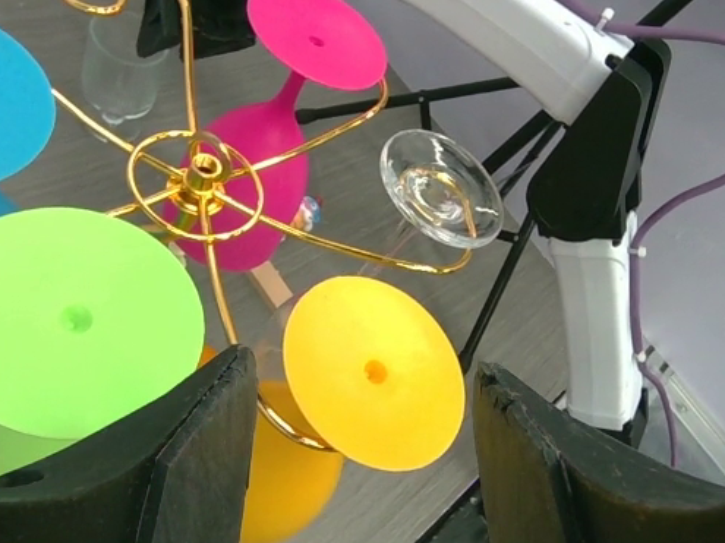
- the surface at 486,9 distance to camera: 422 mm
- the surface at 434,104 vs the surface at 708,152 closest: the surface at 708,152
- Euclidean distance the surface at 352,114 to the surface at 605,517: 741 mm
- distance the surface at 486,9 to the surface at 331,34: 141 mm
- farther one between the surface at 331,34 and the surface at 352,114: the surface at 352,114
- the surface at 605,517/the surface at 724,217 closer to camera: the surface at 605,517
